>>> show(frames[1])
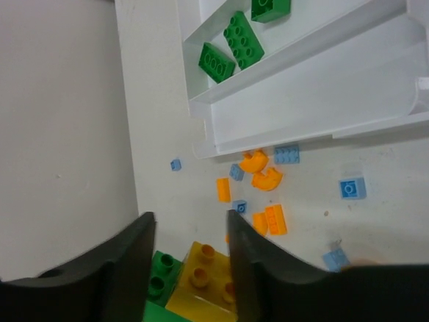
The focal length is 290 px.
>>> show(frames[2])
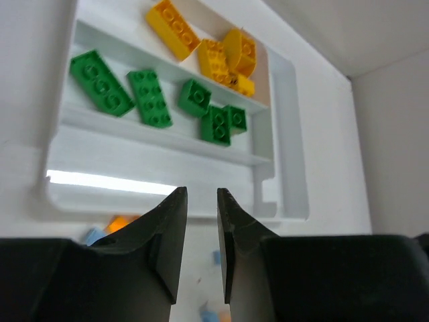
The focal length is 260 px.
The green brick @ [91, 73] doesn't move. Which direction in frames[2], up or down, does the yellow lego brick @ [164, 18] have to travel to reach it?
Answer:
Down
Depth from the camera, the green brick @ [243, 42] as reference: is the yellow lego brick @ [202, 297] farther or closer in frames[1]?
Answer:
Closer
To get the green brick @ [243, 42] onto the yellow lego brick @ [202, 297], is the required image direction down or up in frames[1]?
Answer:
Down
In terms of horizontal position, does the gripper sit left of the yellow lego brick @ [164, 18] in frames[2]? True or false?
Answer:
False
